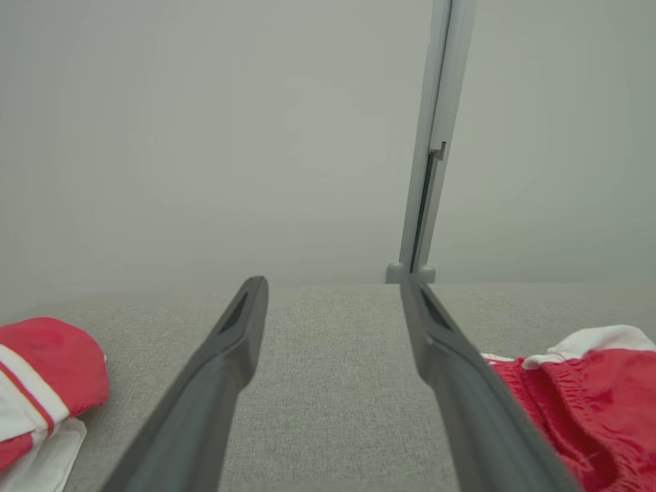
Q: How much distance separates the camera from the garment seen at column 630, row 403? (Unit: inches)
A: approximately 8.1 inches
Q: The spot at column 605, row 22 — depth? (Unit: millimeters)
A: approximately 553 millimeters
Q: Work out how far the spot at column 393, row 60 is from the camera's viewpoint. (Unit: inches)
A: approximately 23.1 inches
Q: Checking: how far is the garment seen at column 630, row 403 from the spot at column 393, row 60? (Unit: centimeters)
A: approximately 57.8 centimeters
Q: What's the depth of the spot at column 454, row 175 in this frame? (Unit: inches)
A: approximately 26.1 inches
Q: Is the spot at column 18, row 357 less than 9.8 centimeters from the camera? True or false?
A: false
